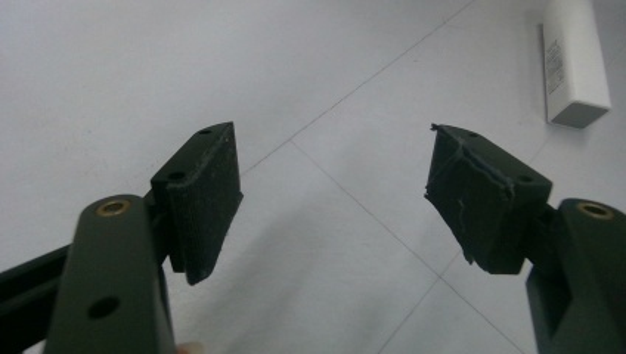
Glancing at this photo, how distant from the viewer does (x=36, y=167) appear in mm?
147

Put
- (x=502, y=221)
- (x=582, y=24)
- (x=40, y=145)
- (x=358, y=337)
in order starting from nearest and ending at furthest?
1. (x=502, y=221)
2. (x=358, y=337)
3. (x=40, y=145)
4. (x=582, y=24)

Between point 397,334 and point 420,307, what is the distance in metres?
0.014

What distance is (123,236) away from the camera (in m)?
0.066

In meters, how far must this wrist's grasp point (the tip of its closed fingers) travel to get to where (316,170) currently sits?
0.046

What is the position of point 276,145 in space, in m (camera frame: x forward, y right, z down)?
(0.159, -0.018, -0.016)

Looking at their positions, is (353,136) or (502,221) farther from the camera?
(353,136)

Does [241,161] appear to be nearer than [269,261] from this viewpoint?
No

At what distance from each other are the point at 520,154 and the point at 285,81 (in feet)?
0.424

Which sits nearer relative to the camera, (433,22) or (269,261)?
(269,261)

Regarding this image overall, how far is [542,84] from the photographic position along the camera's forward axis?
18.7cm

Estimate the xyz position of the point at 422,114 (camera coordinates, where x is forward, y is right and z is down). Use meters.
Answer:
(0.172, 0.059, -0.034)

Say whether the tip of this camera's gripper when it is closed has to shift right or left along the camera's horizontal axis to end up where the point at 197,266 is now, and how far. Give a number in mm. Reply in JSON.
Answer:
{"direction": "left", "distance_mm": 35}

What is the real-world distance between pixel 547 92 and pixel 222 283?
0.198m

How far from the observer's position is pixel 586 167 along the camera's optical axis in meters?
0.161

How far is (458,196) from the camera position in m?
0.095

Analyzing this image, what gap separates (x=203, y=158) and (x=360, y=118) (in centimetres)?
10.3

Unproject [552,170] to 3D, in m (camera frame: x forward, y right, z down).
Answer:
(0.160, 0.121, -0.003)

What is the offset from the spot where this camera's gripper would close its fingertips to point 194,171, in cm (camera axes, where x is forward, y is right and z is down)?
(-2.8, -3.4, 0.3)

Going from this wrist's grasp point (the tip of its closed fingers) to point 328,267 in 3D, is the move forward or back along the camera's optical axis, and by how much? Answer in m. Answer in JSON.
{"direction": "forward", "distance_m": 0.025}

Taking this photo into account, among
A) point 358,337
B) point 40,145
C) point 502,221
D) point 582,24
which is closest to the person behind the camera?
point 502,221

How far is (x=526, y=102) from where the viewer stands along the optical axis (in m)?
0.180

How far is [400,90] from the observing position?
179 millimetres

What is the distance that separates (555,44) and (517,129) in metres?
0.059

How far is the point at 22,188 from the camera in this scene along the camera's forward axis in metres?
0.142

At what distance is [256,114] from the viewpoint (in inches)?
6.58

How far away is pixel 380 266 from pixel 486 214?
61 millimetres
